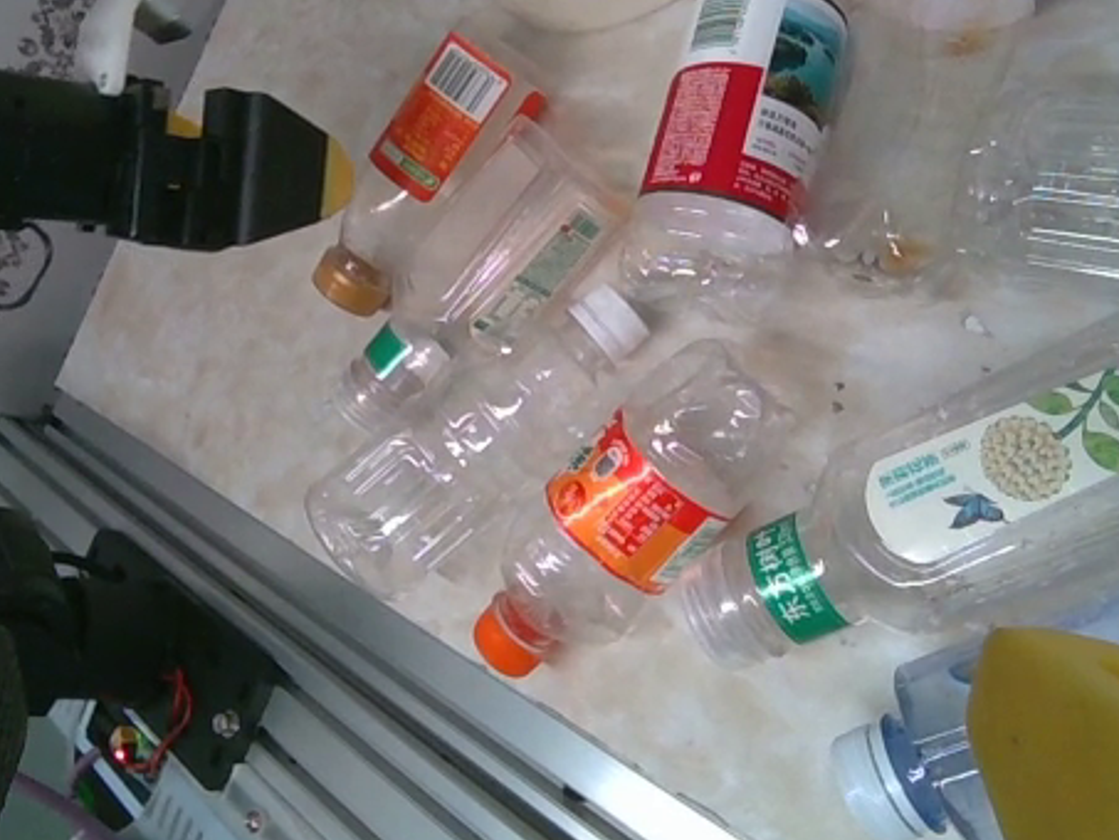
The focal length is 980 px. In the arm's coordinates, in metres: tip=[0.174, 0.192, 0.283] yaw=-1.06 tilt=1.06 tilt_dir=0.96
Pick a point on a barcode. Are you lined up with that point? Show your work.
Barcode: at (722, 13)
Going straight down, the gripper lands at: (1058, 739)
Gap right in the picture ≈ -0.044 m
Gap up in the picture ≈ 0.256 m
Picture right, in the arm's axes = (cos(yaw), sin(yaw)) = (cos(-1.06), sin(-1.06)) = (0.489, -0.872)
Picture up, in the arm's axes = (-sin(yaw), cos(yaw)) = (0.872, 0.489)
Move = gap right * picture right + gap up * picture up = -0.044 * (0.489, -0.872) + 0.256 * (0.872, 0.489) = (0.202, 0.164) m
Target = tip + move = (0.174, 0.192) + (0.202, 0.164) = (0.376, 0.356) m
Length of the move = sqrt(0.202^2 + 0.164^2) = 0.260 m
Lined up (within 0.02 m)? 0.260 >= 0.02, so no
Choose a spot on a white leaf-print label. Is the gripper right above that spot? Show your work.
White leaf-print label: at (952, 490)
Going straight down, the gripper lands at: (1058, 739)
Gap right in the picture ≈ -0.002 m
Gap up in the picture ≈ 0.063 m
Picture right, in the arm's axes = (cos(yaw), sin(yaw)) = (cos(-1.06), sin(-1.06)) = (0.489, -0.872)
Picture up, in the arm's axes = (-sin(yaw), cos(yaw)) = (0.872, 0.489)
Move = gap right * picture right + gap up * picture up = -0.002 * (0.489, -0.872) + 0.063 * (0.872, 0.489) = (0.054, 0.033) m
Target = tip + move = (0.174, 0.192) + (0.054, 0.033) = (0.228, 0.225) m
Length of the move = sqrt(0.054^2 + 0.033^2) = 0.063 m
Lined up (within 0.02 m)? 0.063 >= 0.02, so no
